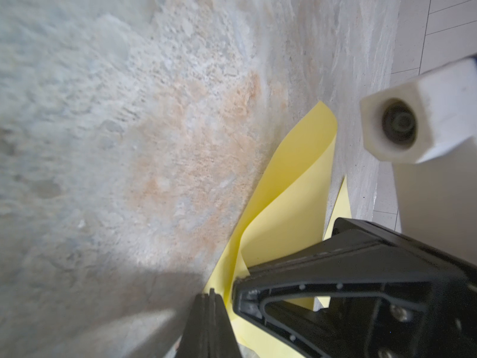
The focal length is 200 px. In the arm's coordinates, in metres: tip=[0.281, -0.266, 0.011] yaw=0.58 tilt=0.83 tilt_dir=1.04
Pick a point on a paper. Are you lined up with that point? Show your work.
Paper: pixel (281, 223)
Going straight down, the gripper lands at: (211, 299)
Offset right in the image: about 0.047 m
Offset up in the image: about 0.026 m
Image right, in the arm's axes = (cos(yaw), sin(yaw)) = (cos(0.58), sin(0.58)) = (0.836, 0.548)
Image up, in the arm's axes = (-sin(yaw), cos(yaw)) = (-0.548, 0.836)
Move = offset right * image right + offset up * image up = 0.047 * (0.836, 0.548) + 0.026 * (-0.548, 0.836) = (0.025, 0.047) m
New position = tip + move = (0.281, -0.266) + (0.025, 0.047) = (0.306, -0.219) m
Distance to move = sqrt(0.025^2 + 0.047^2) = 0.053 m
Lined up (within 0.02 m)? 0.053 >= 0.02, so no
